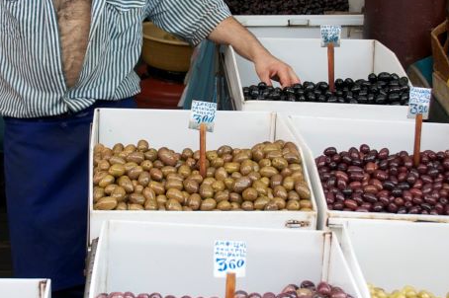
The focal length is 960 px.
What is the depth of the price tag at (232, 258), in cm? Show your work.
Edges: (223, 239), (223, 277)
Actual span ≈ 8.1 cm
Apparent span = 277 - 239 = 38 px
Depth = focal length · actual span / apparent span = 960 · 8.1 / 38 = 204.6 cm
